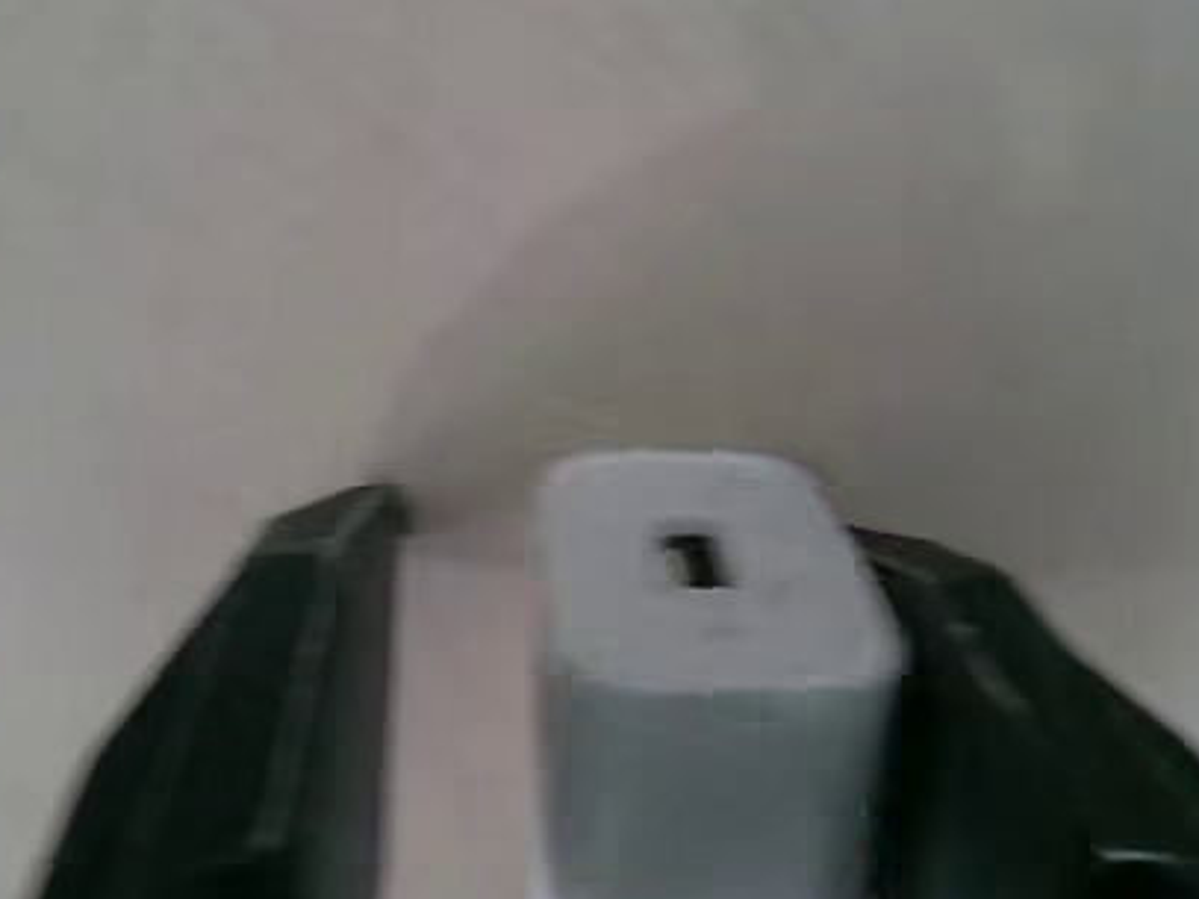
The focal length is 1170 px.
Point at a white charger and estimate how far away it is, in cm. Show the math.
Location: (717, 679)
Edges: (538, 778), (877, 780)
Apparent span = √((877 − 538)² + (780 − 778)²) = 339 px
True span ≈ 2.3 cm
Distance = focal length × true span / apparent span = 1170 × 2.3 / 339 = 7.9 cm
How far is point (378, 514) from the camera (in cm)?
9.9
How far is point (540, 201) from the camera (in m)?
0.098
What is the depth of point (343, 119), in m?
0.096
